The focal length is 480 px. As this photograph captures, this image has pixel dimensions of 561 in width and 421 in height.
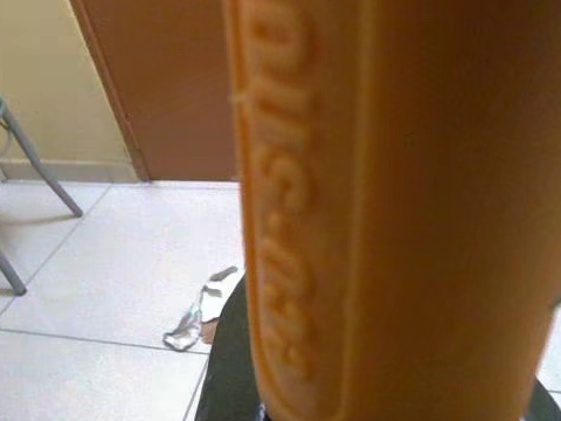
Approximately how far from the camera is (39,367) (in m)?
1.022

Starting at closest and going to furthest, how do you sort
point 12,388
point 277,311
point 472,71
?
point 472,71 < point 277,311 < point 12,388

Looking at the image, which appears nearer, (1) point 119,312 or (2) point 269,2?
(2) point 269,2

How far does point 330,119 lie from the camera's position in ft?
0.153

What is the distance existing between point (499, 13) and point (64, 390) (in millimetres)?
1099

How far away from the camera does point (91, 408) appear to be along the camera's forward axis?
36.76 inches

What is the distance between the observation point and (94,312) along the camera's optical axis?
3.656 ft

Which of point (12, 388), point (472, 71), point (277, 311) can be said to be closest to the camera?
point (472, 71)

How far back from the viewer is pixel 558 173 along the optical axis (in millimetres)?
43

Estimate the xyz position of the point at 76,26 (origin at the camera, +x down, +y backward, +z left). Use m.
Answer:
(-0.480, -1.228, 0.530)

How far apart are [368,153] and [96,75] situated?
1.414m

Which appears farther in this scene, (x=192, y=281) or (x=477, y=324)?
(x=192, y=281)

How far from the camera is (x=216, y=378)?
74mm

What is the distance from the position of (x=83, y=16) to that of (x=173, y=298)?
74.7cm

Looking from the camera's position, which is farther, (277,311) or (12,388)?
(12,388)

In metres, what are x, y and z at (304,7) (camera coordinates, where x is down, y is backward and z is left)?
(-0.019, -0.043, -0.002)

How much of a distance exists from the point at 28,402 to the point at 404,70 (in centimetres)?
111.8

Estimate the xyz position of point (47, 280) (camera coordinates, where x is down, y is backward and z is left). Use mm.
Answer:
(172, -1220, 581)

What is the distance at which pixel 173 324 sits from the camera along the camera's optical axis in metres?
1.053

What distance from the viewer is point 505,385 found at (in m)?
0.056

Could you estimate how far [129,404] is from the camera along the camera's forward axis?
36.59 inches
